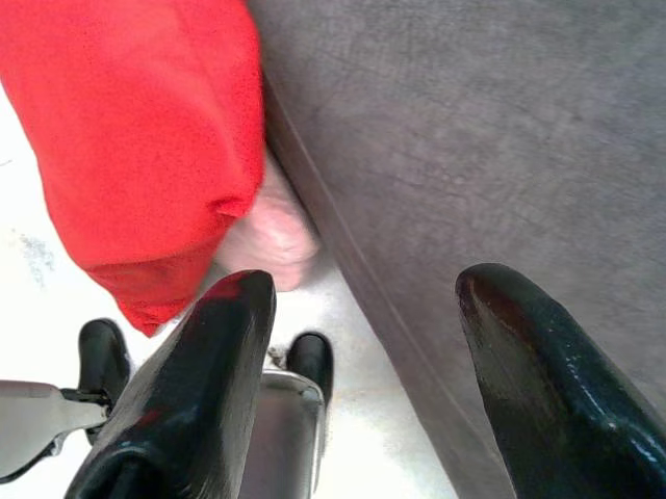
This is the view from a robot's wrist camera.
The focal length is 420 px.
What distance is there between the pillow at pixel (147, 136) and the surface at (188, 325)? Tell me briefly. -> The 3D distance between the pillow at pixel (147, 136) and the surface at (188, 325) comes to 0.19 m.
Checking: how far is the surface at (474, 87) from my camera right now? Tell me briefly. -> The distance between the lens and the surface at (474, 87) is 0.22 m.
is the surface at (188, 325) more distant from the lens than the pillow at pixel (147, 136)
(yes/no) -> no
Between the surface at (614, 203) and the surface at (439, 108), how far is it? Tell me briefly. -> Between the surface at (439, 108) and the surface at (614, 203), the distance is 0.10 m.
